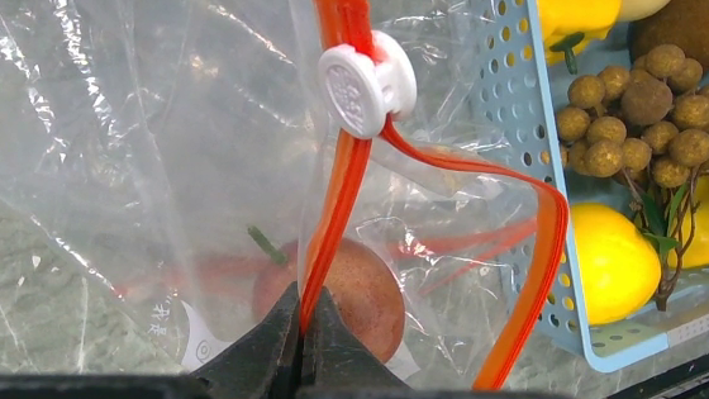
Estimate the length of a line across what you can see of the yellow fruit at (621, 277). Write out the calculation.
Real span ≈ 6.8 cm
Edges: (610, 208), (627, 315)
Span in pixels = √((627 − 610)² + (315 − 208)²) = 108 px
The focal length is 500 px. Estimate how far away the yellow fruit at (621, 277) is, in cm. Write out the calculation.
Distance = focal length × real span ÷ span in pixels = 500 × 6.8 ÷ 108 = 31.5 cm
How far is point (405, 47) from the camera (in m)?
0.326
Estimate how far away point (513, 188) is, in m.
0.323
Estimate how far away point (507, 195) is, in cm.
32.6
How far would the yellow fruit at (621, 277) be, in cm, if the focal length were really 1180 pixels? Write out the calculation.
Distance = focal length × real span ÷ span in pixels = 1180 × 6.8 ÷ 108 = 74.3 cm
